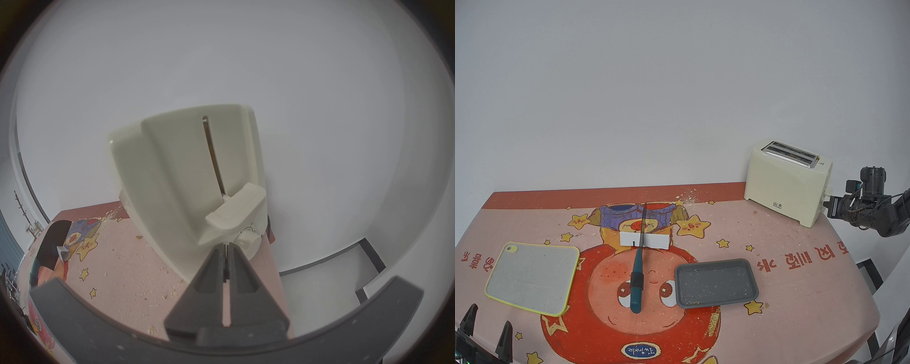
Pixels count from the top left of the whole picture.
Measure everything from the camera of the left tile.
Prompt: The lever located at (236, 214) — how wide is it in reality, in cm? Number only.
Response: 2.5

Prompt: please estimate depth for the lever located at (236, 214)
Use cm. Number only.
Response: 8.2

